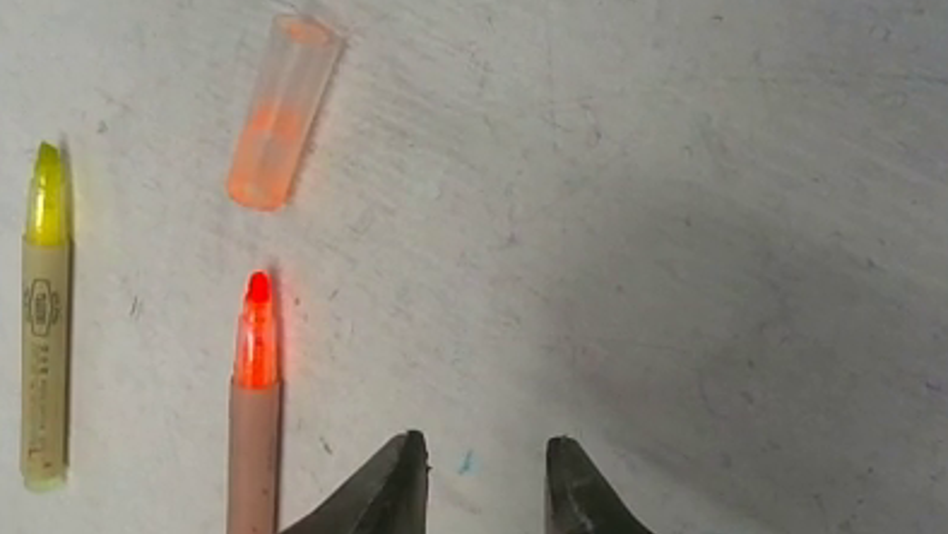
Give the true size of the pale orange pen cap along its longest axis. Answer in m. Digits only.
0.039
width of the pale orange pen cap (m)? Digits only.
0.012
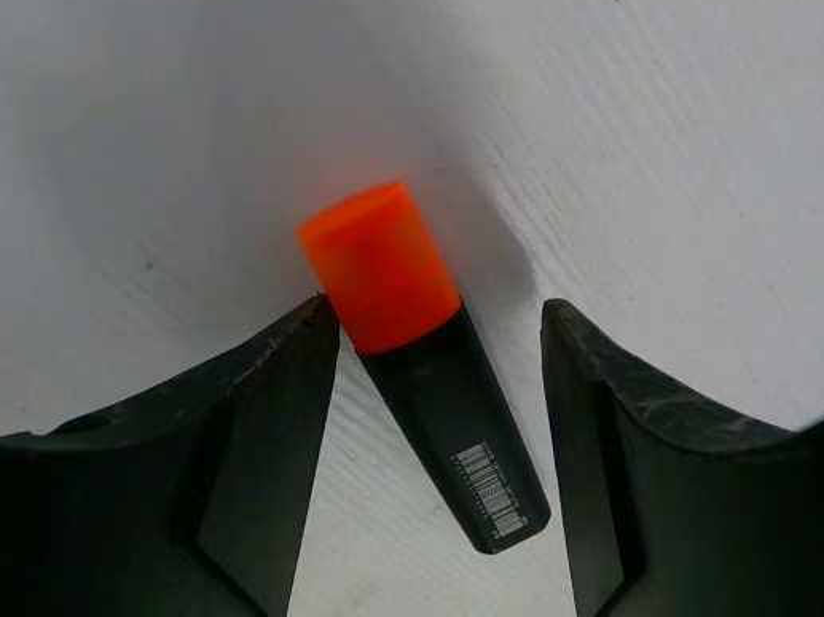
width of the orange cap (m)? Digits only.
0.026
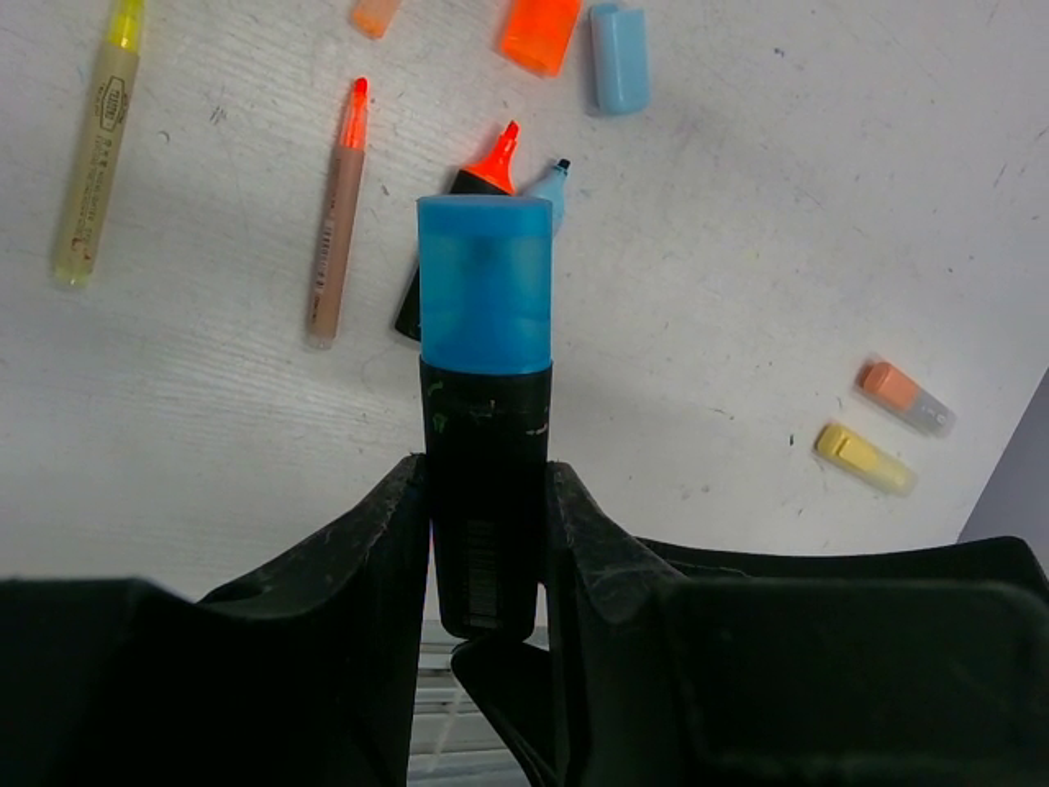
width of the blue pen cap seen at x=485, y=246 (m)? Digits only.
0.025
